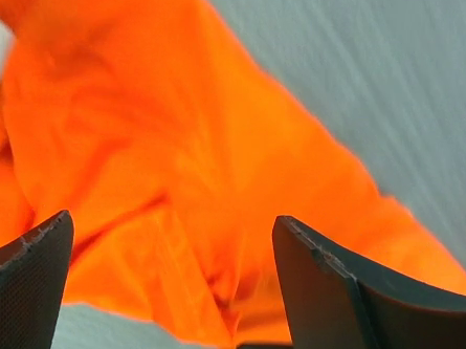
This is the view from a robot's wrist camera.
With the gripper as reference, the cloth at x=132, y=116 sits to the left.
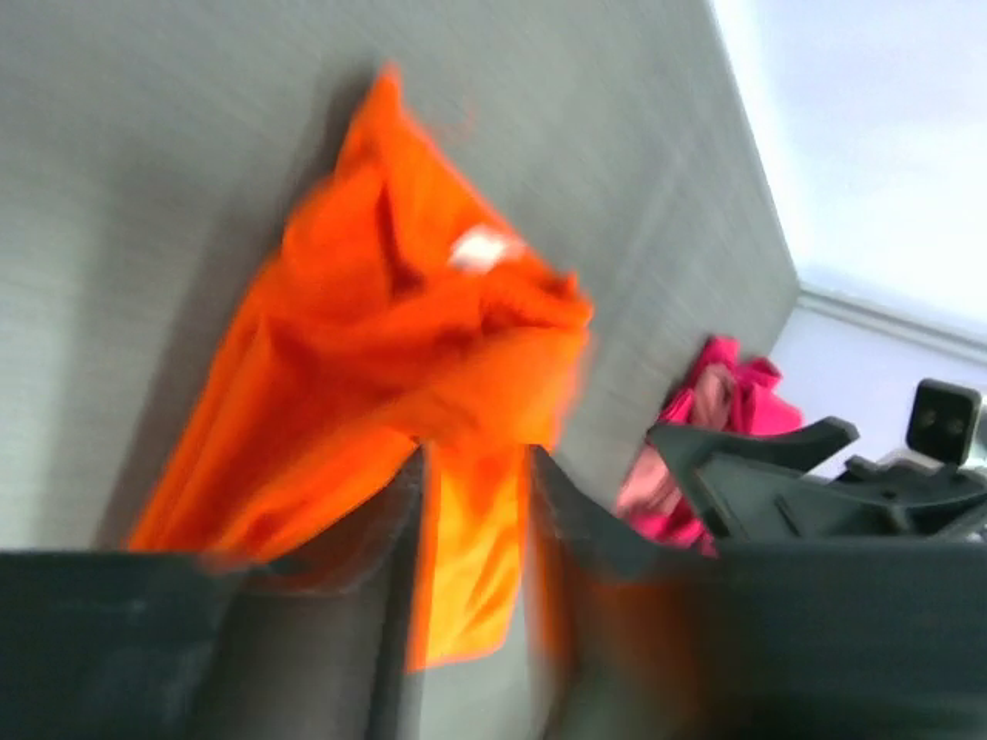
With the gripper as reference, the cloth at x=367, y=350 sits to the left.
